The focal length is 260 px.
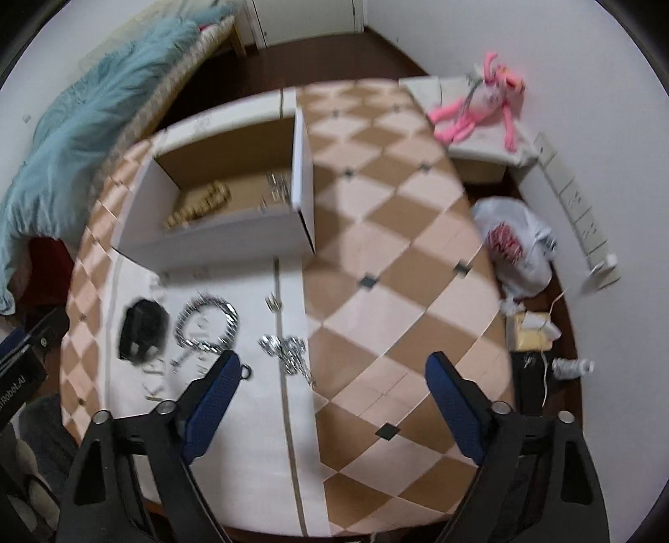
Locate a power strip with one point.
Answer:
(581, 209)

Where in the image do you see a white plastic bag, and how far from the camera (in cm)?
[514, 251], 47.9 cm

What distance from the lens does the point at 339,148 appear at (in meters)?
0.26

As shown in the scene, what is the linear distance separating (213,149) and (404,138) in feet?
0.70

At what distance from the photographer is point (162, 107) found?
0.53 meters

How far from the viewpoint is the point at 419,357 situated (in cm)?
18.4

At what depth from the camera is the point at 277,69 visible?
1.21 meters

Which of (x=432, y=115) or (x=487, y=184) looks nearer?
(x=432, y=115)

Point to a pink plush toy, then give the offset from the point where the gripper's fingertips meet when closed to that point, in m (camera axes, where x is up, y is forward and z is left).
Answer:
(481,109), offset (0.558, 0.410, -0.441)

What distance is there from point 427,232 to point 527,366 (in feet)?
1.93

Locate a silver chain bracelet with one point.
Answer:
(205, 320)

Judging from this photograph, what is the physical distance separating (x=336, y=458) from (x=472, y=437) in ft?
0.45

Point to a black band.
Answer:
(140, 330)

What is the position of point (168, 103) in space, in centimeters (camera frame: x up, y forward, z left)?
(63.1, 59.2, 57.3)

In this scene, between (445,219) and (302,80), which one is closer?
(445,219)

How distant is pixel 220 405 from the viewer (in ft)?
0.28

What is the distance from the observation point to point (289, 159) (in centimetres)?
25.2

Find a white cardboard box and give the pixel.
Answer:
[218, 242]

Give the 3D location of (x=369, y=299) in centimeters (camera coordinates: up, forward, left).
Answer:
(-1.2, 20.4, -2.9)

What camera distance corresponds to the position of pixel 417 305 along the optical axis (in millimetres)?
198

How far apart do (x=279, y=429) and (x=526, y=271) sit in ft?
2.04

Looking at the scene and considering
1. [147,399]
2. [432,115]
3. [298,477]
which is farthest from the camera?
[432,115]

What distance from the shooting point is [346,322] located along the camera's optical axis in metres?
0.20
